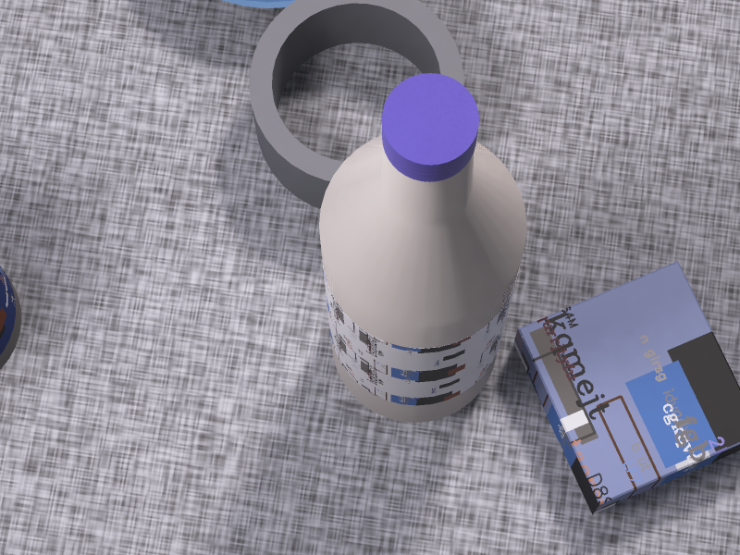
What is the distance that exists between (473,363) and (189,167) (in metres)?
0.193

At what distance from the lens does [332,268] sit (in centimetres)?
70.7

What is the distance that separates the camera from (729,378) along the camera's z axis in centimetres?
85.5

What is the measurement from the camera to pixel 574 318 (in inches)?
33.96

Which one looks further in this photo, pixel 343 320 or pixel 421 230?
pixel 343 320

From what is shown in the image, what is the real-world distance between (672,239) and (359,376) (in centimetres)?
17.4

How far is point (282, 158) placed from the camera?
86.8 centimetres

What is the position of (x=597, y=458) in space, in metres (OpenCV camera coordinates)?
(0.099, 0.079, 0.846)

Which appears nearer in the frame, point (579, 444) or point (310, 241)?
point (579, 444)

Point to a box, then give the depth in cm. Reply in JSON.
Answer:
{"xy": [634, 387], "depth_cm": 85.4}

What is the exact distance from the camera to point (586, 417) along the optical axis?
33.51 inches

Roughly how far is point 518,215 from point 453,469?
204 millimetres

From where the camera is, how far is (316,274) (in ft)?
2.955

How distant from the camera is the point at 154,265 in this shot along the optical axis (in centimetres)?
90.2

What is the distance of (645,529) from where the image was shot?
2.852 feet

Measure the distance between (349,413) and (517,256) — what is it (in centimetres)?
20.1

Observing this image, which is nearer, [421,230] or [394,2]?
[421,230]

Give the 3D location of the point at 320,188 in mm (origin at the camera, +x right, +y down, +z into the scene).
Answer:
(-22, -40, 876)
